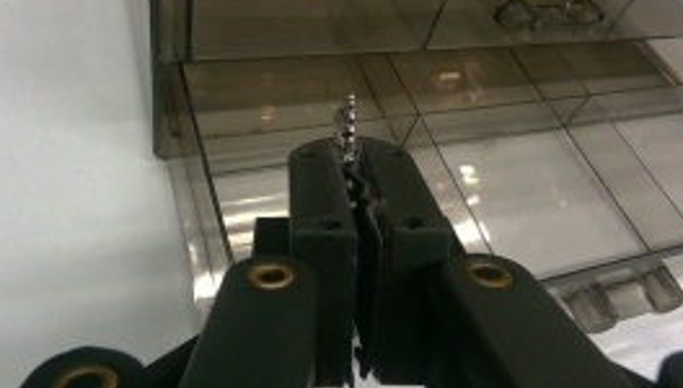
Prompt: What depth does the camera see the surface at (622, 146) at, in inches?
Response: Roughly 9.1 in from the viewpoint.

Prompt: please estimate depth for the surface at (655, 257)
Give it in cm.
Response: 15.9 cm, roughly.

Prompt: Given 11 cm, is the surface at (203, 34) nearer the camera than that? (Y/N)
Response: N

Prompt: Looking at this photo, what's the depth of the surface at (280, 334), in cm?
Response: Approximately 6.3 cm.

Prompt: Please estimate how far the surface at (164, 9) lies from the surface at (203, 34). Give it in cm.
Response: Somewhere around 1.3 cm.

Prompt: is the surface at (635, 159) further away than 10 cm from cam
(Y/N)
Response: Y

